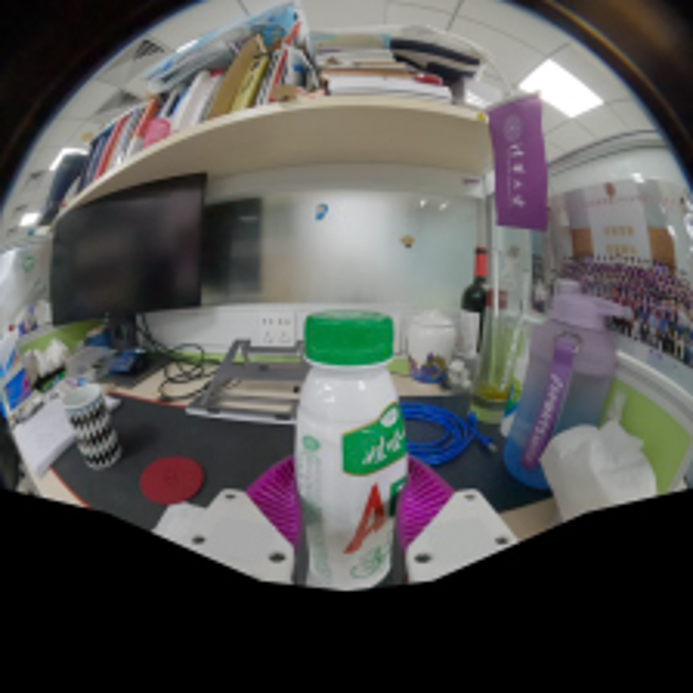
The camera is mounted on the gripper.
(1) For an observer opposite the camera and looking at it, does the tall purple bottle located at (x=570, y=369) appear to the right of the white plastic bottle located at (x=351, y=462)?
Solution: no
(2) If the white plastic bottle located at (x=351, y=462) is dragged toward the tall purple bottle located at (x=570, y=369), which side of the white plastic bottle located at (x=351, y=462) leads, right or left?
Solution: right
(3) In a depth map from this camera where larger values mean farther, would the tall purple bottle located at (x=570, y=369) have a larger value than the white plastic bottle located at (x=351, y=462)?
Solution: yes
